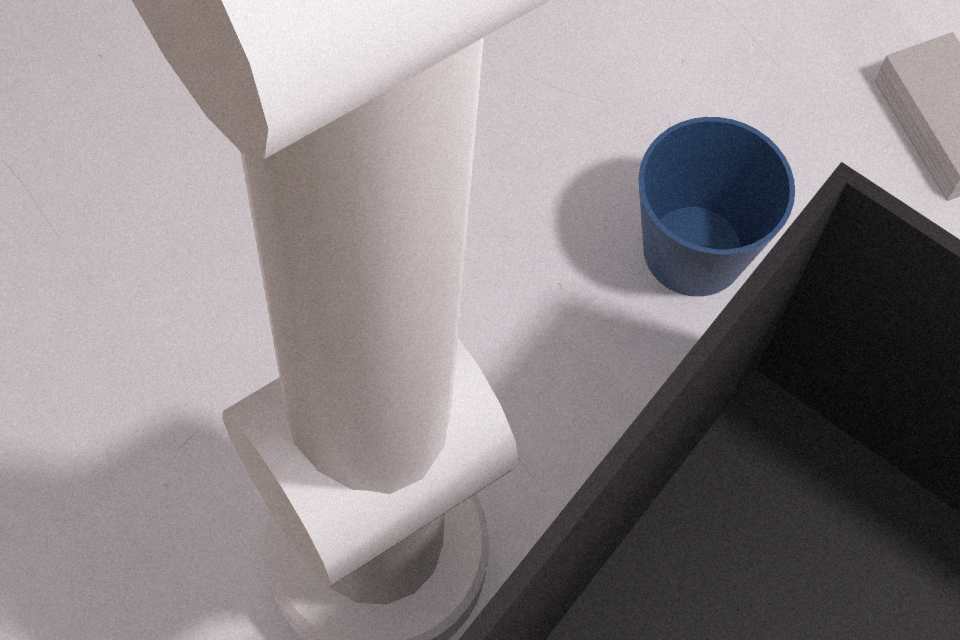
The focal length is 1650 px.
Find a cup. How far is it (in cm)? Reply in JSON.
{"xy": [711, 202], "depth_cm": 97.7}
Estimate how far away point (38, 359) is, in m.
0.931
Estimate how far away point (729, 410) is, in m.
0.931
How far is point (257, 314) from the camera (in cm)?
94.8
